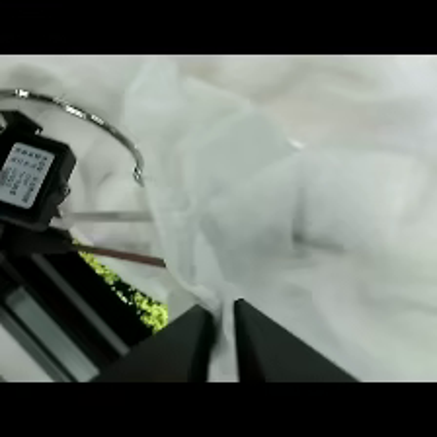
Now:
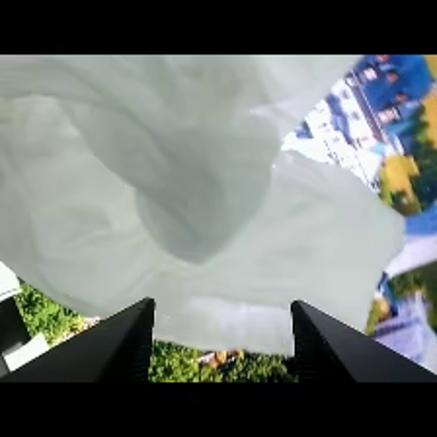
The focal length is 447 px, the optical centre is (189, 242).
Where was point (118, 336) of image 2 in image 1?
on the gripper
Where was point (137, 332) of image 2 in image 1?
on the gripper
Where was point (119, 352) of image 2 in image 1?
on the gripper
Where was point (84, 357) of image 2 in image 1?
on the gripper
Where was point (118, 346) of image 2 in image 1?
on the gripper
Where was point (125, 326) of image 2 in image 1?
on the gripper
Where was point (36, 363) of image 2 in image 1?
on the gripper
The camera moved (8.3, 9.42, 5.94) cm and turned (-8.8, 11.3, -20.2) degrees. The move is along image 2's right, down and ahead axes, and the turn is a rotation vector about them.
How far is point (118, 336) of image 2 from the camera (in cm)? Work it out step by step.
Same point in image 1: it moves with the camera, so can't triangulate
Depth: about 13.5 cm
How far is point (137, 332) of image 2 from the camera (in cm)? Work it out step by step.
Same point in image 1: it moves with the camera, so can't triangulate
Depth: about 14.9 cm
